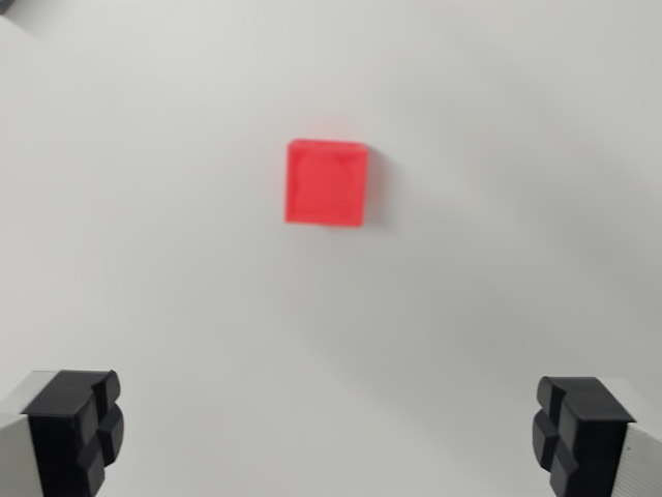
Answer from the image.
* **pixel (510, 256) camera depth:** 16.9 inches
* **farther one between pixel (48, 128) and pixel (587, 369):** pixel (587, 369)
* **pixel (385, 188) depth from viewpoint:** 16.3 inches
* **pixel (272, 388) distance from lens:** 18.0 inches
